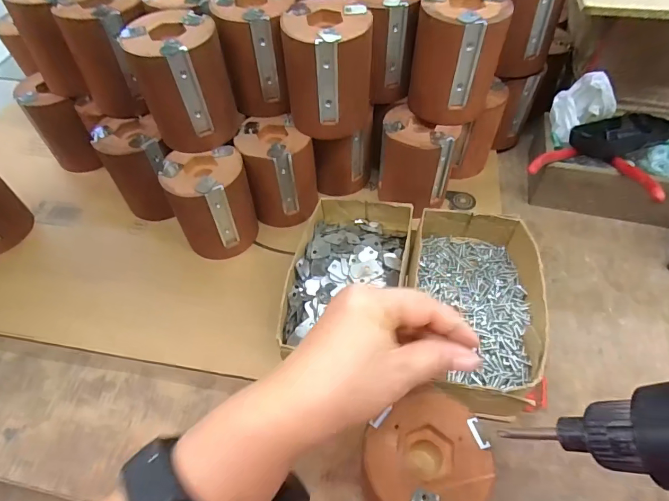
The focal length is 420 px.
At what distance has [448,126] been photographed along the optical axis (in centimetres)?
42.5

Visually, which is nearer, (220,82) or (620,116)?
(220,82)

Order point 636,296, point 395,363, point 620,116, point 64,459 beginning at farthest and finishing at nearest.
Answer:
1. point 620,116
2. point 636,296
3. point 64,459
4. point 395,363

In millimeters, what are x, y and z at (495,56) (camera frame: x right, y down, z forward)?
(148, -179, 386)

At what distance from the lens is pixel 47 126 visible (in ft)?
1.609

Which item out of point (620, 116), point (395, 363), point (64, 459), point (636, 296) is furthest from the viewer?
point (620, 116)

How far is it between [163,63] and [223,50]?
71 millimetres

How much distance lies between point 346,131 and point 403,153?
62 mm

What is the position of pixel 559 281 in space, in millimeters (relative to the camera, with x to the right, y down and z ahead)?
(235, 32, 438)

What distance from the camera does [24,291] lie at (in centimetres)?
44.2

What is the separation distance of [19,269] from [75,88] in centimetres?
21.1

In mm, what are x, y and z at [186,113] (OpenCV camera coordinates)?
(-133, -123, 378)

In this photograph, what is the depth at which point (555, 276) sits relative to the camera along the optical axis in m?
0.442

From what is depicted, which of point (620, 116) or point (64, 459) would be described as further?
point (620, 116)

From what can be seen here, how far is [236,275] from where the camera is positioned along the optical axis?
0.441 m

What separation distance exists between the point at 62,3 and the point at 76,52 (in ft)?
0.135

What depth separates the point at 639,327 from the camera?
1.323 feet

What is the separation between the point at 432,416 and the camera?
0.269m

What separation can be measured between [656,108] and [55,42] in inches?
25.65

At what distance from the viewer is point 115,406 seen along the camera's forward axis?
1.237 feet

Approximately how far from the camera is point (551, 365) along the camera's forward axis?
15.27 inches

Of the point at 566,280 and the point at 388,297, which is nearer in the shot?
the point at 388,297

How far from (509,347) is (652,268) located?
227 mm
